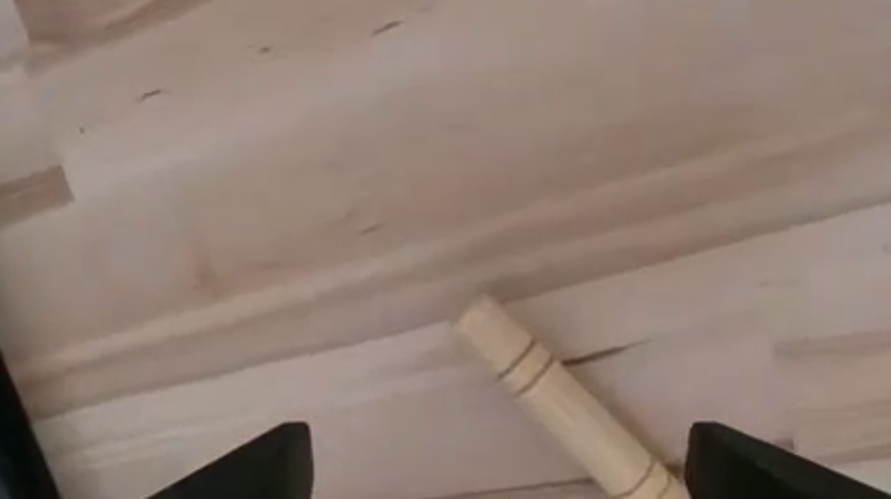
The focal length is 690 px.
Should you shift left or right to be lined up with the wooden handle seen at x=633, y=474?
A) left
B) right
B) right
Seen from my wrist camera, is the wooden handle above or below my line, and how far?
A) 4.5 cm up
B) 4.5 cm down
B) 4.5 cm down
